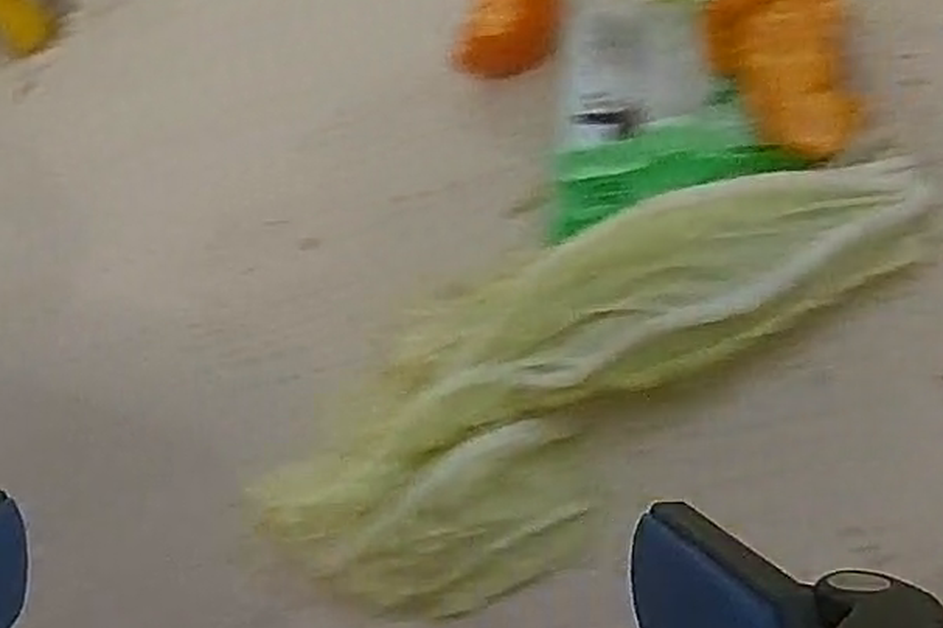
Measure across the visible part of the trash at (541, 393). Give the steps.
Physical span ~ 12.9 cm
Edge pixels: (324, 582), (798, 172)
Span in pixels = sqrt((798 - 324)**2 + (582 - 172)**2) = 627 px
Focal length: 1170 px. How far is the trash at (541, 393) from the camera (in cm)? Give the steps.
Depth = focal length * physical span / span in pixels = 1170 * 12.9 / 627 = 24.1 cm
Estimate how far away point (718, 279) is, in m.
0.223
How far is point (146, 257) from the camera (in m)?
0.329
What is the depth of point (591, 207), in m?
0.258
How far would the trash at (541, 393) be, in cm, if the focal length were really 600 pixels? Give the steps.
Depth = focal length * physical span / span in pixels = 600 * 12.9 / 627 = 12.3 cm
